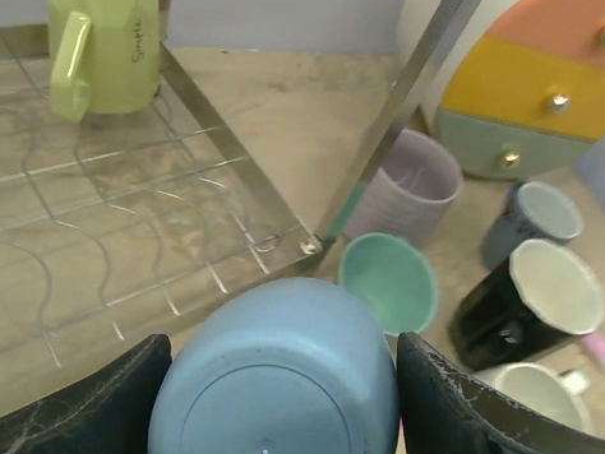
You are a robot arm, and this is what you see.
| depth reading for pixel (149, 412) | 11.6 centimeters. |
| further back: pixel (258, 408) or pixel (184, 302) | Pixel (184, 302). |
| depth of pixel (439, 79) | 49.9 centimeters. |
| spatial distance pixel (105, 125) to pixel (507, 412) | 46.3 centimeters. |
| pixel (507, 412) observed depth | 8.4 centimeters. |
